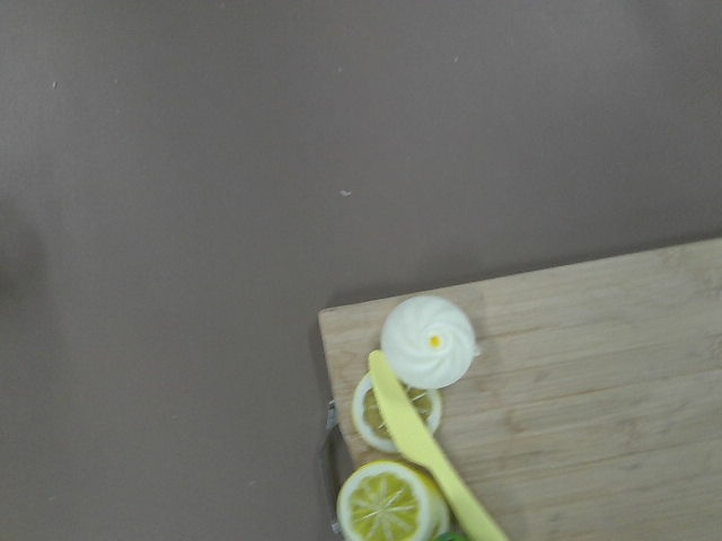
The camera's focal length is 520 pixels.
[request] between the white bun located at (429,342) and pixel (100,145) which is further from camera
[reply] pixel (100,145)
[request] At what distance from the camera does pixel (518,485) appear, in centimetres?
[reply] 34cm
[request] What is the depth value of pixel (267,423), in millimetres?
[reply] 360mm
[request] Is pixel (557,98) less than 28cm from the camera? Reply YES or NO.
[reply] NO
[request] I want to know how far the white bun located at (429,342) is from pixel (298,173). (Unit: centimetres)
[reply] 16cm
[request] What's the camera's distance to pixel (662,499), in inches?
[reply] 13in
